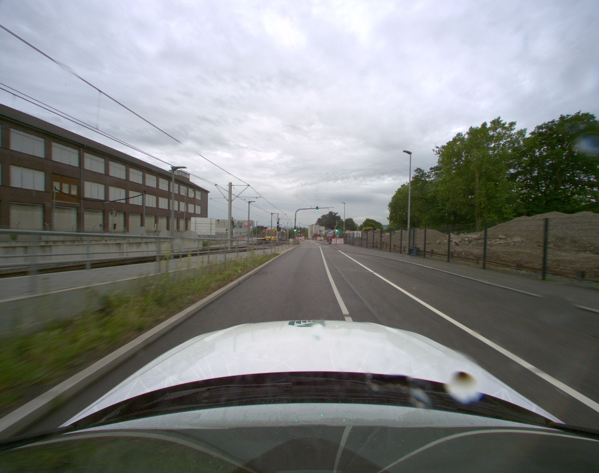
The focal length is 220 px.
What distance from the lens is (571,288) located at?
247 inches

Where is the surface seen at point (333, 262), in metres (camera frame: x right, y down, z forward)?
(1.69, 1.53, 12.61)

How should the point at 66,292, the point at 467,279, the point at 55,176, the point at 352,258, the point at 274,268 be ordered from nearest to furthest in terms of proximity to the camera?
the point at 66,292 < the point at 467,279 < the point at 274,268 < the point at 352,258 < the point at 55,176

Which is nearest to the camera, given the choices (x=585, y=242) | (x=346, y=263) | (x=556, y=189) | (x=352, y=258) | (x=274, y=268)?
(x=274, y=268)

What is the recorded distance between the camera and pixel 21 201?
27.9 m

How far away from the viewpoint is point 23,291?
3.28 m

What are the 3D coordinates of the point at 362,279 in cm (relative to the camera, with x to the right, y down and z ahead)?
(200, 150, 768)

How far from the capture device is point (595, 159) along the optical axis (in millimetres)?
31863

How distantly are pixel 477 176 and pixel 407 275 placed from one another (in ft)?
143

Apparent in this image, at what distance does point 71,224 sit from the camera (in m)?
33.7

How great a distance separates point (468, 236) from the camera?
30647mm

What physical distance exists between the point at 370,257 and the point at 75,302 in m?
14.6

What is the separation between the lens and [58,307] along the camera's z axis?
3.28 meters

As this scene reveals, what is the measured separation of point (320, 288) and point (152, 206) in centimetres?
5585

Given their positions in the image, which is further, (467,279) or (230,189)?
(230,189)

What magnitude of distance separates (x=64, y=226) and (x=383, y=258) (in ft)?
146

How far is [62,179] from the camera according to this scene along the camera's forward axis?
32.2m

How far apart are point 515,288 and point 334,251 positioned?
1549 cm

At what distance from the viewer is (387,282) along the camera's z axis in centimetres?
714

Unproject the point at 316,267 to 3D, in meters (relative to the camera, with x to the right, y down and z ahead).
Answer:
(0.61, 1.51, 10.63)

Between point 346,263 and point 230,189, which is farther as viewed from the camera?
point 230,189

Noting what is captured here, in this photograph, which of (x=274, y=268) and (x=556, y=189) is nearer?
(x=274, y=268)

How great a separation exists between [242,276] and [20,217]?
39159mm
